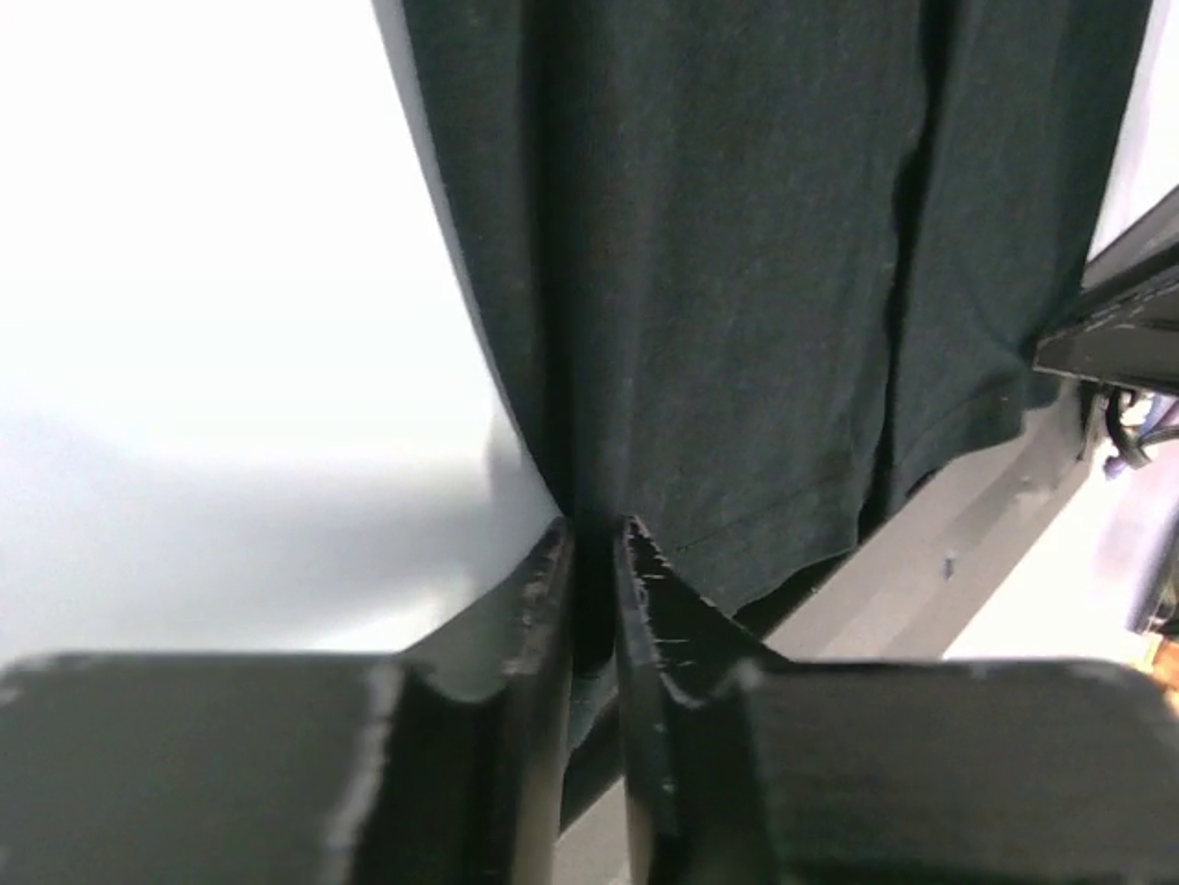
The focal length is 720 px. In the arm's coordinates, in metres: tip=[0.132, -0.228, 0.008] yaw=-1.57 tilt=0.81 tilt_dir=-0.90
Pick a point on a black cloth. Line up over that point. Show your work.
Black cloth: at (770, 240)
Going straight down, the gripper lands at: (576, 527)
Error right in the image ≈ 0.052 m
Error up in the image ≈ 0.054 m
Image right, in the arm's axes = (cos(yaw), sin(yaw)) = (cos(-1.57), sin(-1.57)) = (0.001, -1.000)
Image up, in the arm's axes = (-sin(yaw), cos(yaw)) = (1.000, 0.001)
Move = error right × image right + error up × image up = 0.052 × (0.001, -1.000) + 0.054 × (1.000, 0.001) = (0.054, -0.052) m
New position = tip + move = (0.132, -0.228) + (0.054, -0.052) = (0.186, -0.280) m
Distance to move = √(0.054² + (-0.052)²) = 0.075 m
Lined up already (within 0.02 m)? 0.075 ≥ 0.02, so no
